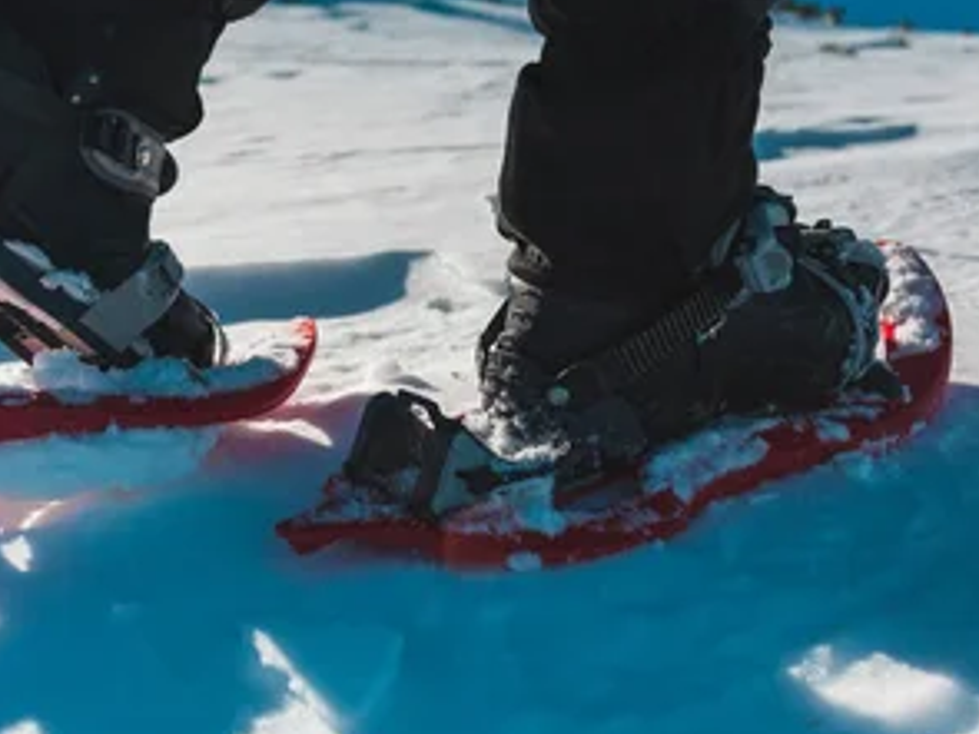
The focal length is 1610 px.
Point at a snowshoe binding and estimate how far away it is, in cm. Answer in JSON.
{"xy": [642, 370], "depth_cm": 87.9}
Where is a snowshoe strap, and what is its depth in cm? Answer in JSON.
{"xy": [691, 313], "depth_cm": 88.5}
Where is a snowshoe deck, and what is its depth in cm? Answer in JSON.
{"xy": [665, 473], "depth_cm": 84.3}
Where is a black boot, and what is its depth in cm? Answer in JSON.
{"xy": [44, 101], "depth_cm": 88.6}
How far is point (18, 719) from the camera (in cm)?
67.9
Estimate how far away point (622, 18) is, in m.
0.823
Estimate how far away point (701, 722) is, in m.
0.662
